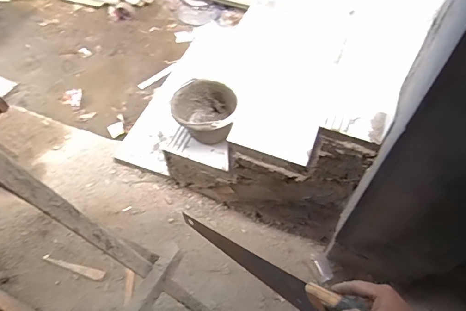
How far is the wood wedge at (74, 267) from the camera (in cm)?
143.7
